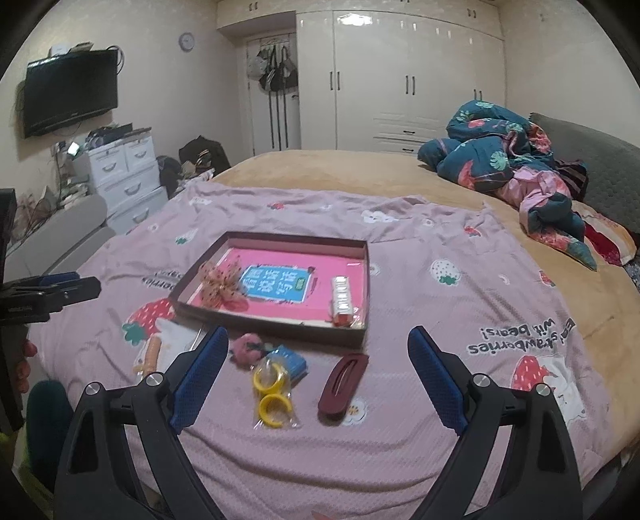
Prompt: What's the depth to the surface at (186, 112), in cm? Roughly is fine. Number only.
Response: 189

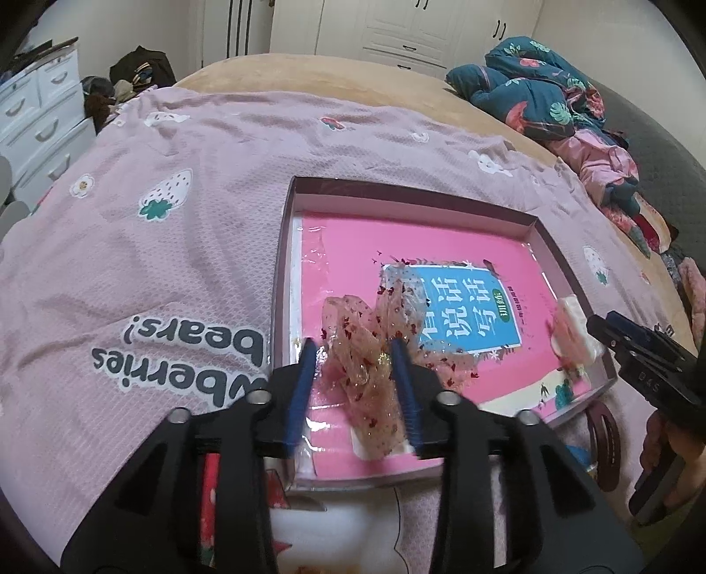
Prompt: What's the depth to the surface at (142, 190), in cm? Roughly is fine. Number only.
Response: 21

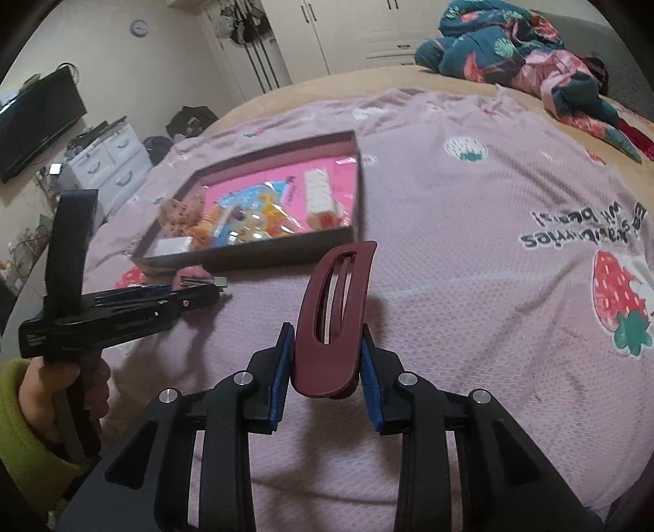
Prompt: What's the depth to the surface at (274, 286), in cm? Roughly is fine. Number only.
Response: 22

